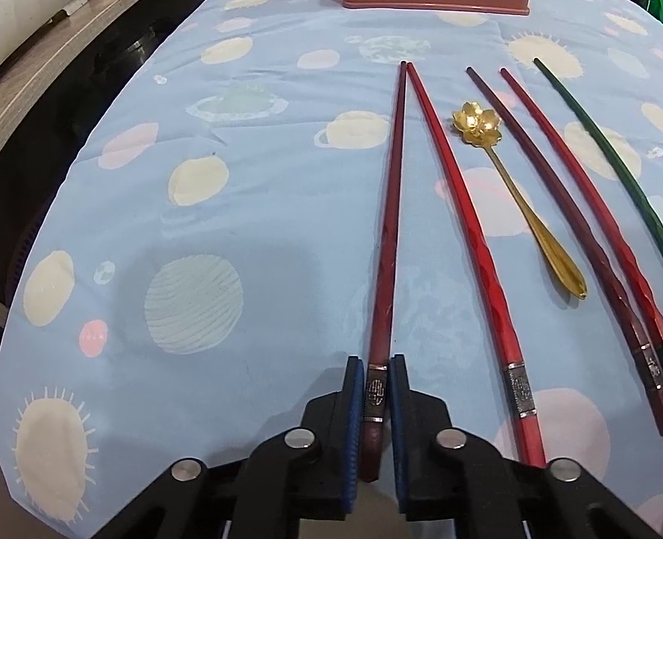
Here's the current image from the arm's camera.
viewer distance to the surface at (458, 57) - 22.4 cm.
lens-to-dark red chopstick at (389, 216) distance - 16.0 cm.
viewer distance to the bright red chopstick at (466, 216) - 15.4 cm.
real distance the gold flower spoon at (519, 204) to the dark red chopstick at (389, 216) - 6.3 cm.
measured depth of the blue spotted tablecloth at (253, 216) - 17.1 cm.
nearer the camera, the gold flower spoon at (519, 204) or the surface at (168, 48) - The gold flower spoon at (519, 204).
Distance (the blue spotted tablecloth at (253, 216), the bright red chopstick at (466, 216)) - 9.7 cm.
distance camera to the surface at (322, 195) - 17.2 cm.
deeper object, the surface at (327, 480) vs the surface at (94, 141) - The surface at (94, 141).
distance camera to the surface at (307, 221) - 16.6 cm.
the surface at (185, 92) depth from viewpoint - 24.1 cm.
